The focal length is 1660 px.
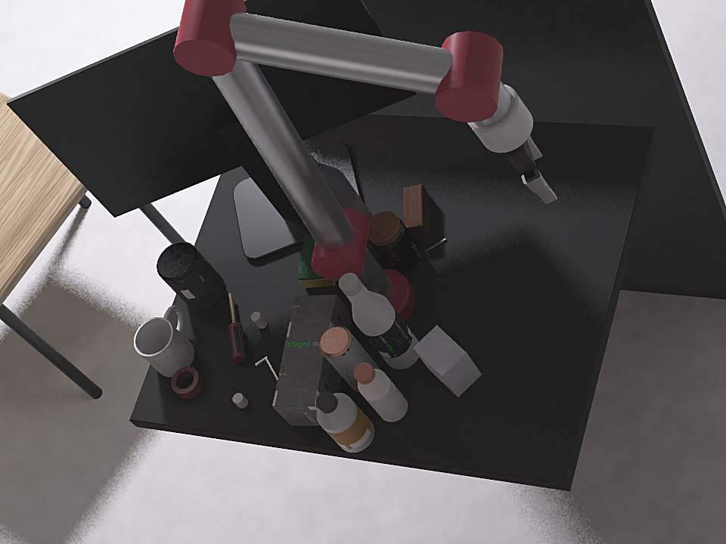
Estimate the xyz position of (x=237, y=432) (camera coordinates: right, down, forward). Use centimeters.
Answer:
(-19.9, 25.4, 262.8)

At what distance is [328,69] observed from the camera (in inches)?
79.89

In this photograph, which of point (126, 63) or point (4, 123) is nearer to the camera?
point (126, 63)

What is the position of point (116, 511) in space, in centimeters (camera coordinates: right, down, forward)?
(-53.3, 51.6, 358.2)

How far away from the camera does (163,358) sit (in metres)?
2.677

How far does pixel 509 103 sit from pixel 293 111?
608 mm

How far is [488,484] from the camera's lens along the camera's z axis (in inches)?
129.39

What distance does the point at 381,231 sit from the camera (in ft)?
8.478

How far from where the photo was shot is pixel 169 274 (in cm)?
269.2

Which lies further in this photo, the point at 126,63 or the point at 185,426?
the point at 185,426

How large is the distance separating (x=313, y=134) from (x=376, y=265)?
26.7cm

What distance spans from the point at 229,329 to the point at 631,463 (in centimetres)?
92.6

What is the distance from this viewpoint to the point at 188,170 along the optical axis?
2679mm

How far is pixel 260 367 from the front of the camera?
267.2cm

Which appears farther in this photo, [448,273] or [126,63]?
[448,273]

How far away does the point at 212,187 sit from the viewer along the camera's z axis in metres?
3.931

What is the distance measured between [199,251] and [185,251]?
28 mm

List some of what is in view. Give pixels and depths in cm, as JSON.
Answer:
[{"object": "screwdriver", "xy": [236, 335], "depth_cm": 269.0}, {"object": "can", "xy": [344, 353], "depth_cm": 246.9}]
